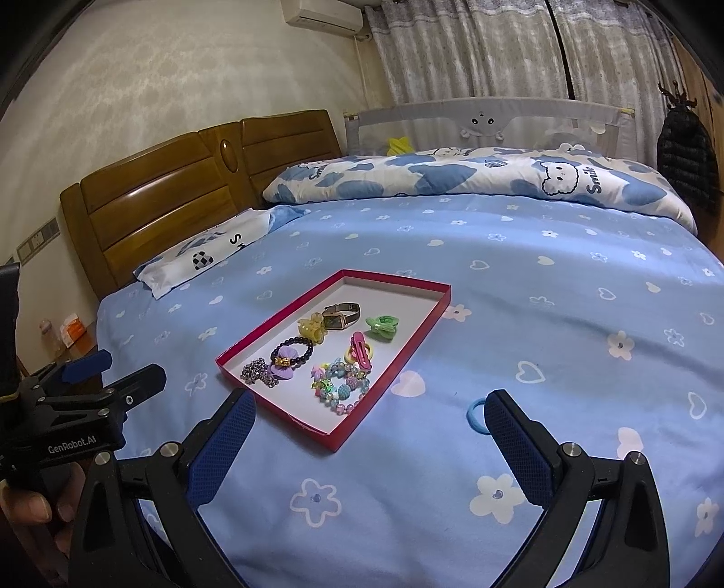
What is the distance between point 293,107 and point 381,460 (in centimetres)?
201.1

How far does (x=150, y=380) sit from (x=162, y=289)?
0.768 m

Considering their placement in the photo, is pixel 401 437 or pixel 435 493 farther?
pixel 401 437

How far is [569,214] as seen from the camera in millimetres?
646

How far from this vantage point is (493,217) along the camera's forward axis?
699 millimetres

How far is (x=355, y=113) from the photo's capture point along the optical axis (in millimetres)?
1634

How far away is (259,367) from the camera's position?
1.145 feet

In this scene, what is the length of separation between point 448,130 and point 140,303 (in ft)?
5.845

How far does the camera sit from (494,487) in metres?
0.171

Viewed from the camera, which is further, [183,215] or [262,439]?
[183,215]

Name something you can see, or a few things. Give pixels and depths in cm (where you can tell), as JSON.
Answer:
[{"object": "dark bead bracelet", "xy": [292, 353]}, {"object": "watch", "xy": [340, 315], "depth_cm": 39.6}, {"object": "blue hair tie", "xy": [478, 415]}, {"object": "green hair tie", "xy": [381, 327]}, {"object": "shallow red tray", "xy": [398, 353]}]

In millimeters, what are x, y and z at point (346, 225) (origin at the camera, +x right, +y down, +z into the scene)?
(-64, -263, 848)

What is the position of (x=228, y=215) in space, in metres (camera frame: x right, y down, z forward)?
(-0.696, -0.474, 1.225)

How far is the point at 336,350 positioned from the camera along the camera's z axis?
364mm

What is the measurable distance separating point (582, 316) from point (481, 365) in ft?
0.627

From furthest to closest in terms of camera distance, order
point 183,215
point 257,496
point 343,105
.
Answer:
point 343,105 > point 183,215 > point 257,496

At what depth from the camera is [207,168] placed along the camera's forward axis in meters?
1.086

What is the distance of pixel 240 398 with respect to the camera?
0.320 feet
